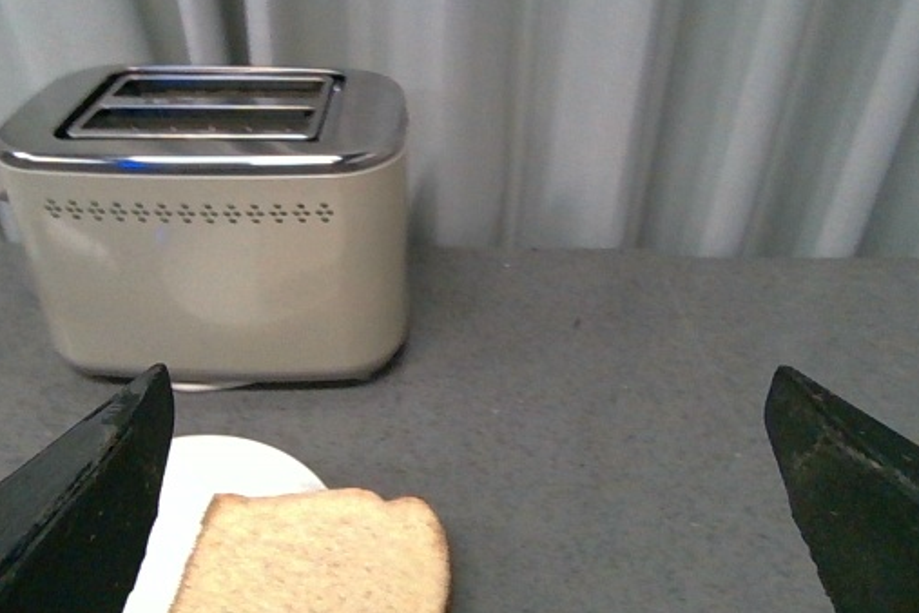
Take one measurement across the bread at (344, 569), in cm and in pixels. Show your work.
Physical span ≈ 13.5 cm
Endpoints: (185, 569), (448, 569)
Apparent span = 448 − 185 = 263 px
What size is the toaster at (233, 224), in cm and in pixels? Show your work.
Physical span ≈ 23.5 cm
Endpoints: (19, 224), (406, 224)
Apparent span = 406 − 19 = 387 px
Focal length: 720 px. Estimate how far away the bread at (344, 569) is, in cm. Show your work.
Depth = focal length × physical span / apparent span = 720 × 13.5 / 263 = 37.0 cm
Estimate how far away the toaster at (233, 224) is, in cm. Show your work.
Depth = focal length × physical span / apparent span = 720 × 23.5 / 387 = 43.7 cm
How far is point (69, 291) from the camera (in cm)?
45.5
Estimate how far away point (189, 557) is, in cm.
37.2
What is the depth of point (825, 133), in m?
0.62
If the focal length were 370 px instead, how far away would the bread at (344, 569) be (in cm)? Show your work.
Depth = focal length × physical span / apparent span = 370 × 13.5 / 263 = 19.0 cm
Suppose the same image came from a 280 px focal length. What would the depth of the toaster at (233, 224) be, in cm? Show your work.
Depth = focal length × physical span / apparent span = 280 × 23.5 / 387 = 17.0 cm
